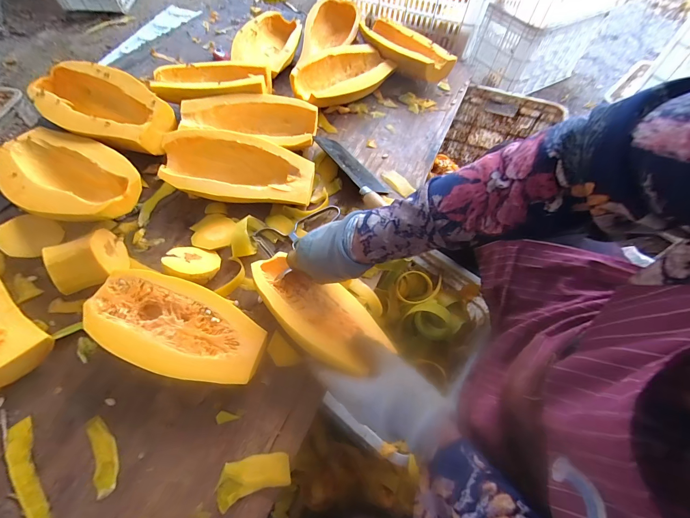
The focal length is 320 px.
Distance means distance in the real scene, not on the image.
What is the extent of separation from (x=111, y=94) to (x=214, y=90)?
0.189 meters

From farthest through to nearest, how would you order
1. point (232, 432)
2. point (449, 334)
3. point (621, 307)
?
point (449, 334) → point (232, 432) → point (621, 307)

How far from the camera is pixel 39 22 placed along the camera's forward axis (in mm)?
1521

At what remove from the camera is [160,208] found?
1.778 ft

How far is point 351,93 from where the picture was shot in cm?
68.0

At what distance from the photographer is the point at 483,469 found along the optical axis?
11.39 inches

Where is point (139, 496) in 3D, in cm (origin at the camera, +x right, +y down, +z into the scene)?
(-21.8, 25.2, 33.8)

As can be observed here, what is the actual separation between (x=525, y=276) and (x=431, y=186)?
0.741 feet

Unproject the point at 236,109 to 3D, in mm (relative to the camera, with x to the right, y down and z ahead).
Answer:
(-209, -286, 608)

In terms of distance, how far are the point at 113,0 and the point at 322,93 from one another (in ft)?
5.869

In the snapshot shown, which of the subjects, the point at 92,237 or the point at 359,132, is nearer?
the point at 92,237

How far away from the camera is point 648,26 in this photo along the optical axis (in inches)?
75.04

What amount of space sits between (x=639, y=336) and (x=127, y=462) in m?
0.489

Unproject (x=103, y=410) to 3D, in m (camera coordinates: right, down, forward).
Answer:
(-0.287, 0.180, 0.377)

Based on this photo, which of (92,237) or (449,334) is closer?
(92,237)

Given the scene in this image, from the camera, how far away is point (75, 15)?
1.567 meters

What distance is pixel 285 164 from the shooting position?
552mm

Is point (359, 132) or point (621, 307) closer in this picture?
point (621, 307)

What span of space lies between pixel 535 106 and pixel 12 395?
1.307m

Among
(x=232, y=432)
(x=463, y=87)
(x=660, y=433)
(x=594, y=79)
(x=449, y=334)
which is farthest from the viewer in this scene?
(x=594, y=79)

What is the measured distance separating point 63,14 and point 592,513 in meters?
2.455

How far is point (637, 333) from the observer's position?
214 millimetres

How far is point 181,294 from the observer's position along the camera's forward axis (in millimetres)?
402
